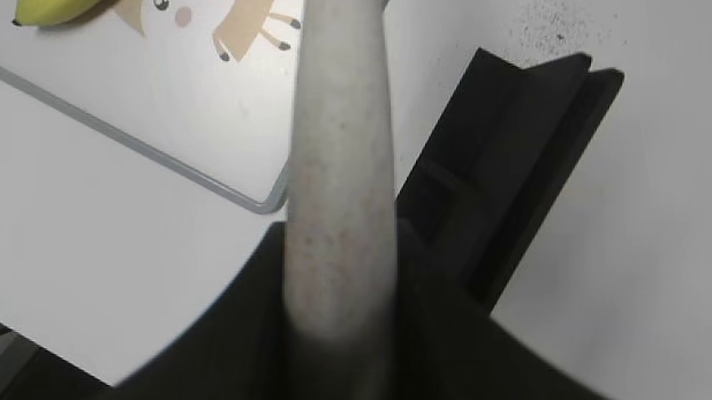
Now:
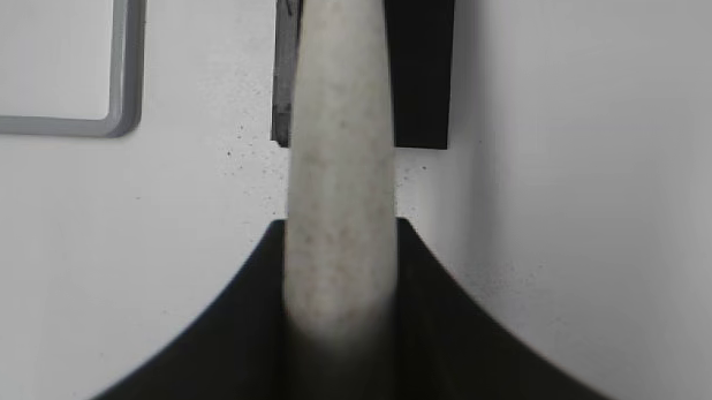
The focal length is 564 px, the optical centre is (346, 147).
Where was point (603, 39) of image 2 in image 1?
[601, 303]
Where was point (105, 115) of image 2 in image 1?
[262, 199]
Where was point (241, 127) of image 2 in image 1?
hidden
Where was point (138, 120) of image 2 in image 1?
[281, 209]
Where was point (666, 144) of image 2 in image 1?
[607, 383]
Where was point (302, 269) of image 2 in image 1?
moved
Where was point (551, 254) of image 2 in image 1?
out of view
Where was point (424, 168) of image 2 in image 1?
hidden
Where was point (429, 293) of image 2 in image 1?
on the gripper
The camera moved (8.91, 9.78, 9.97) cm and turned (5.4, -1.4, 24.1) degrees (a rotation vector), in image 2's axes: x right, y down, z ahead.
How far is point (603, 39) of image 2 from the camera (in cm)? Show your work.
In image 1: (601, 303)
Lens distortion: small
With the camera's turn undone = (601, 303) rotated by (-5.4, 1.4, -24.1) degrees = (678, 236)
Shift in y = 236 - 39 = 197 px
Pixels from centre = 236 - 147 = 89 px
Depth = (focal length * move down - pixels from centre * move ahead) / shift = (564 * 9.78 - 89 * 9.97) / 197 = (5515.92 - 887.33) / 197 = 4628.59 / 197 = 23.5 cm
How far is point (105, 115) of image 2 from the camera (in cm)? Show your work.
In image 1: (262, 199)
Lens distortion: small
With the camera's turn undone = (262, 199) rotated by (-5.4, 1.4, -24.1) degrees = (314, 279)
Shift in x = 314 - 105 = 209 px
Pixels from centre = 314 - 346 = -32 px
Depth = (focal length * move right - pixels from centre * move ahead) / shift = (564 * 8.91 - (-32) * 9.97) / 209 = (5025.24 - (-319.04)) / 209 = 5344.28 / 209 = 25.6 cm
